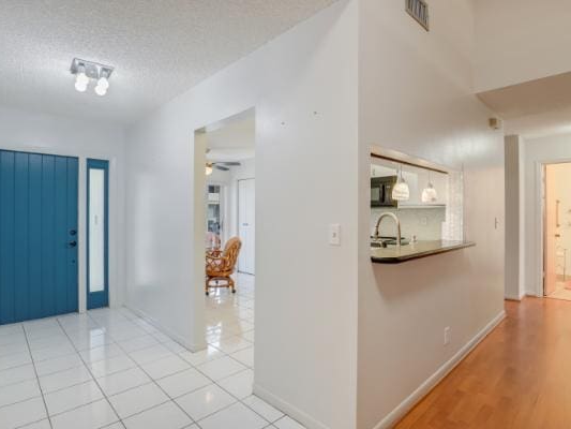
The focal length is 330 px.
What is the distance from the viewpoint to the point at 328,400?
1.89 metres

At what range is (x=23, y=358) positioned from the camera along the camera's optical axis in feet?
9.84

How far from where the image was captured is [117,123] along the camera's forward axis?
452 cm

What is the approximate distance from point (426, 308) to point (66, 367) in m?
2.94

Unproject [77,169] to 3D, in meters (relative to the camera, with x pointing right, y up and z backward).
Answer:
(-2.67, 0.57, -4.35)

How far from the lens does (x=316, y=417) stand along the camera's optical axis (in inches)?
76.7

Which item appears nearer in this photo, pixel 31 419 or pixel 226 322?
pixel 31 419

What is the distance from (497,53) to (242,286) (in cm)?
490

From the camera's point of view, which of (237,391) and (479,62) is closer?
(237,391)

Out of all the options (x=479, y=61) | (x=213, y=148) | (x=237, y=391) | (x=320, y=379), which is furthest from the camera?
(x=213, y=148)

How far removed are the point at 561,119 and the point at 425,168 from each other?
8.65ft

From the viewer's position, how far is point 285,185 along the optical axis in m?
2.18

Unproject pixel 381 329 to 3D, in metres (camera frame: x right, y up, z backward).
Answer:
(0.56, -0.67, -1.92)

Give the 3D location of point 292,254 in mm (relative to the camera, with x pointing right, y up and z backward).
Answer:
(49, -257, -2123)

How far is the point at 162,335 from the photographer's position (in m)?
3.55

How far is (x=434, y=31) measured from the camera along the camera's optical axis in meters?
2.46

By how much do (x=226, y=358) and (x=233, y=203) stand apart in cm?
498

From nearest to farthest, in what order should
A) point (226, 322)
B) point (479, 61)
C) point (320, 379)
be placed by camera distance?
point (320, 379), point (479, 61), point (226, 322)

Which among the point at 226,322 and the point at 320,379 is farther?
the point at 226,322

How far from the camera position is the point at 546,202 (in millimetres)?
5164

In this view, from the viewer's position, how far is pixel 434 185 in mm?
2987

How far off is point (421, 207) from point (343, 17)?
6.54ft

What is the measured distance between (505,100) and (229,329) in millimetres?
3793
